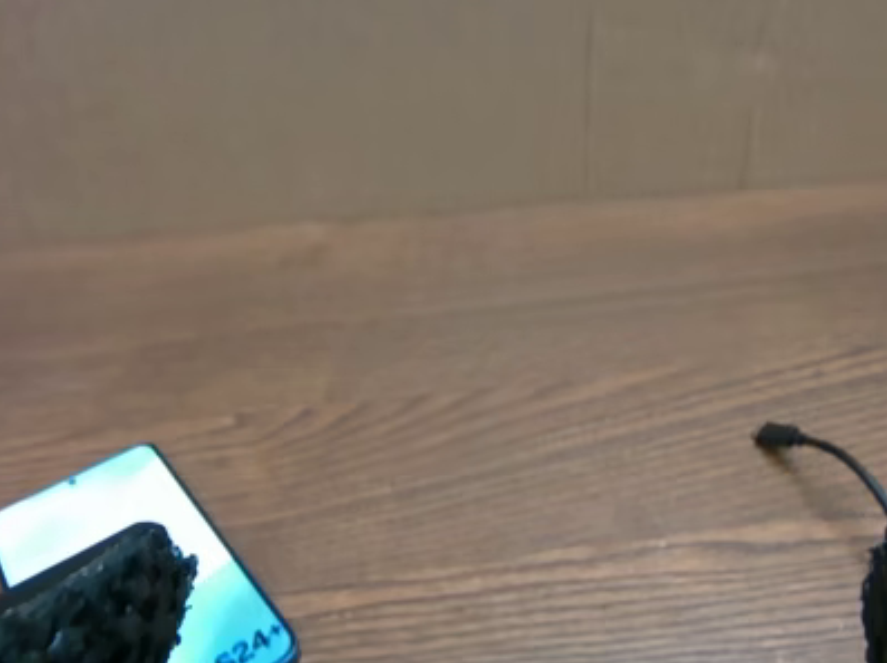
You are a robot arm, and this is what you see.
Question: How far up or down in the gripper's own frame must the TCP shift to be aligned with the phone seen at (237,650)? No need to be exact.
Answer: The up/down move of the end effector in its own frame that lines it up with the phone seen at (237,650) is 15 cm down.

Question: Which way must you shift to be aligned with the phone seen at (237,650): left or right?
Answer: From the hand's current position, the phone seen at (237,650) is to the left.

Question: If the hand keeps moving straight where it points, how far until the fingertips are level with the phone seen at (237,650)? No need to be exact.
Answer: Along where the gripper points, the separation between its tips and the phone seen at (237,650) is 11 cm.

